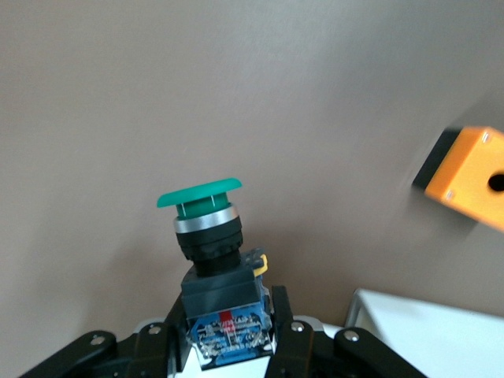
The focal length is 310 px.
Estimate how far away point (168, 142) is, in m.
0.338
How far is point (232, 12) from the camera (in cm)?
30.5
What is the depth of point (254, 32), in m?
0.308
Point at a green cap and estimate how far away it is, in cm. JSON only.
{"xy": [201, 200], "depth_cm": 13.2}
